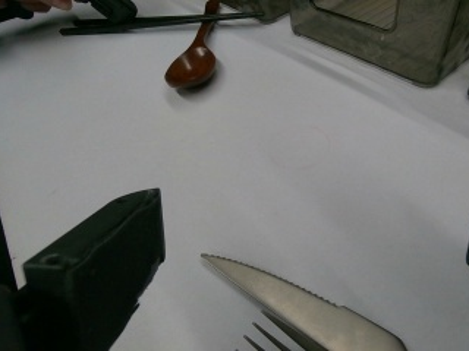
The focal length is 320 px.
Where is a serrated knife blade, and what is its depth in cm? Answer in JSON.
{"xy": [340, 329], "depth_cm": 13.0}
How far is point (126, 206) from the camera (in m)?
0.072
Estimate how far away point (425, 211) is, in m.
0.161
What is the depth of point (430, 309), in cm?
13.2
